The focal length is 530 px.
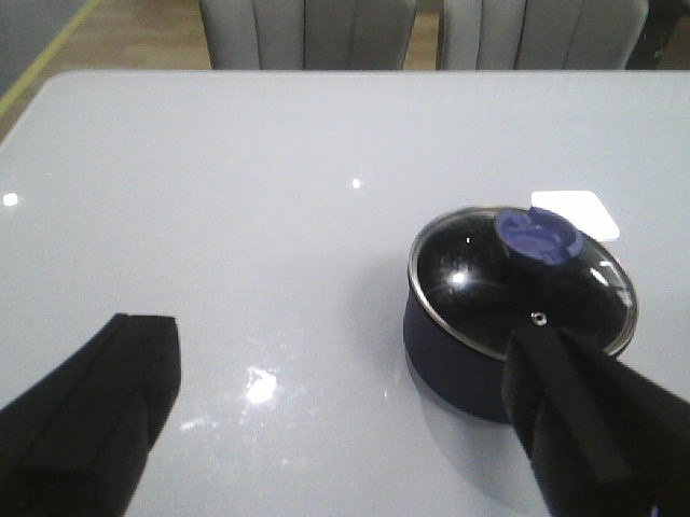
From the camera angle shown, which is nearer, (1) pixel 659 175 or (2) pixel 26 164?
(2) pixel 26 164

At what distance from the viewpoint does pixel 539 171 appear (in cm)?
68.0

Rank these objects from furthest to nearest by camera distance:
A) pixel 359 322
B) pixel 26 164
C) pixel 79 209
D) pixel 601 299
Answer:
1. pixel 26 164
2. pixel 79 209
3. pixel 359 322
4. pixel 601 299

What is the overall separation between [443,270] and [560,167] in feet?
1.174

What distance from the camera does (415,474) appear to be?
385 millimetres

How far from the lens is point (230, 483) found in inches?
14.79

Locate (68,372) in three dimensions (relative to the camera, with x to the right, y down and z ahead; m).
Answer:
(-0.044, 0.022, 0.084)

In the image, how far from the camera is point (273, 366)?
0.448 metres

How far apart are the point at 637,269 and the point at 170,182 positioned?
526 millimetres

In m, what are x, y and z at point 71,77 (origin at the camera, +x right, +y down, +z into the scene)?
(-0.416, -0.239, 0.810)

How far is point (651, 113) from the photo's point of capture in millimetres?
813

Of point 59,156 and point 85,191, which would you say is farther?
point 59,156

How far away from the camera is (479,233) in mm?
447

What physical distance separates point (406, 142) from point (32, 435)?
67.8 centimetres

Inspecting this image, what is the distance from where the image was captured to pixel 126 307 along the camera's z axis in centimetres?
48.8

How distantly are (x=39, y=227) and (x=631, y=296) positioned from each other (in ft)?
1.849

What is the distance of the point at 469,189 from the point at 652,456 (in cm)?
59.3

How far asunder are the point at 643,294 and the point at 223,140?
52.2cm

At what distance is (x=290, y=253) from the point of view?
0.549 m

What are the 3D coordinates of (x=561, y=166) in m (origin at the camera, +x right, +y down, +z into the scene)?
(0.280, -0.089, 0.691)

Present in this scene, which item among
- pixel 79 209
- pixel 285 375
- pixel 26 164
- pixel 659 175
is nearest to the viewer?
pixel 285 375

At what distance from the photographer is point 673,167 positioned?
2.300ft

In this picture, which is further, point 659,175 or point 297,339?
point 659,175
